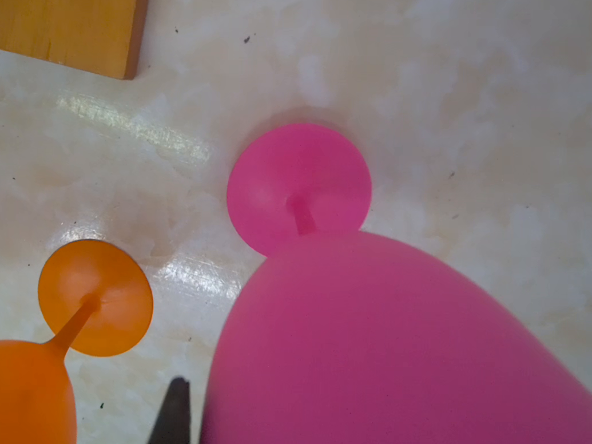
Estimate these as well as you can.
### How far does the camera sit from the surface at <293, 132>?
20.2 centimetres

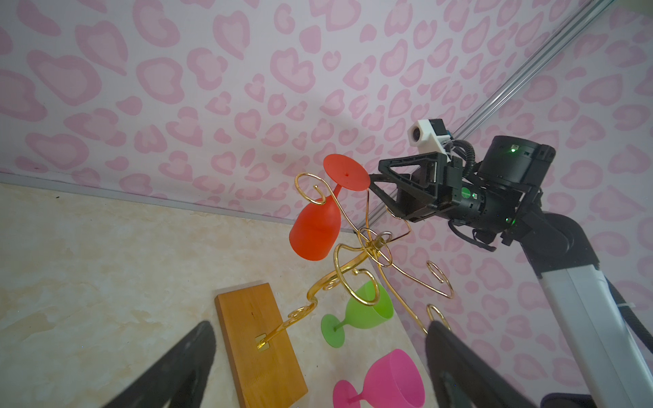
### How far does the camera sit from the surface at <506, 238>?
30.4 centimetres

